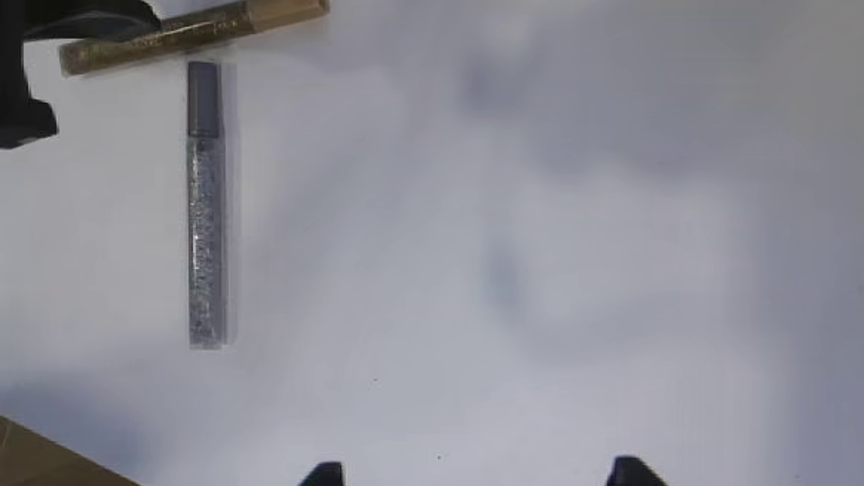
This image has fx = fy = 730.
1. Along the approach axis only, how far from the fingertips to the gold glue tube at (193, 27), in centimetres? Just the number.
26
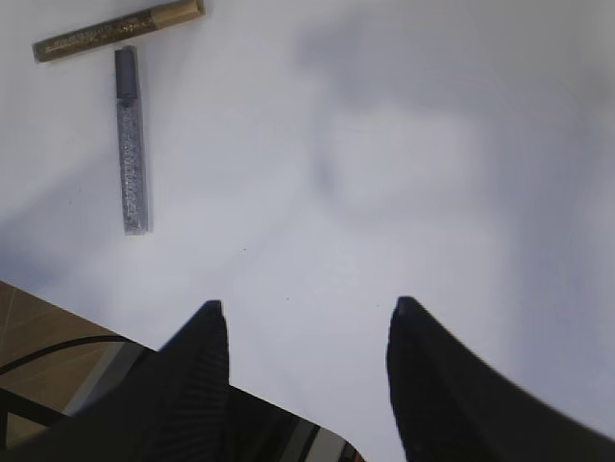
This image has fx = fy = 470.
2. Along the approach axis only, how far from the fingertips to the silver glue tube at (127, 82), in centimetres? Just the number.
25
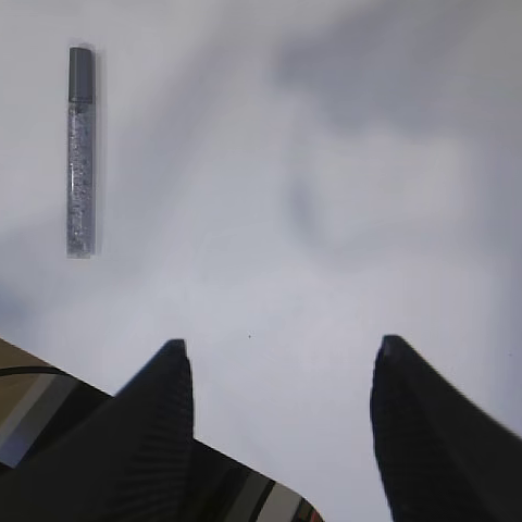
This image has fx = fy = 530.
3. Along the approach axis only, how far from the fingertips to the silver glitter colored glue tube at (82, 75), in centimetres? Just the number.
25
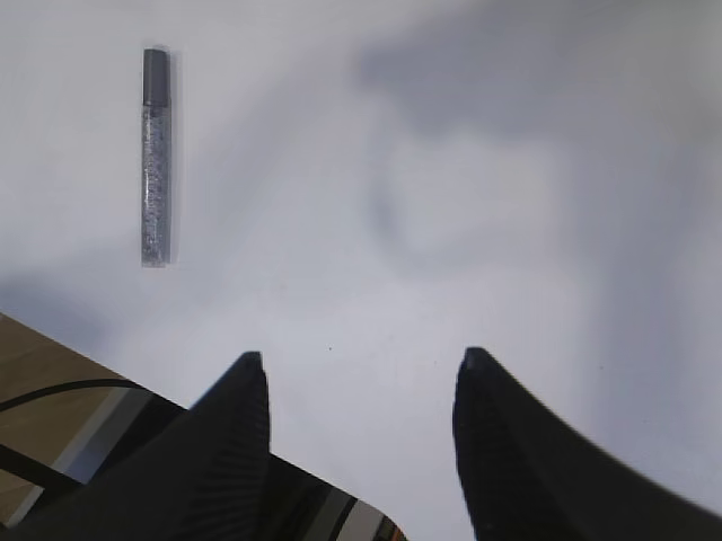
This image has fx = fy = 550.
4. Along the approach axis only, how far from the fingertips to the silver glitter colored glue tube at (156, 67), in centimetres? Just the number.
25
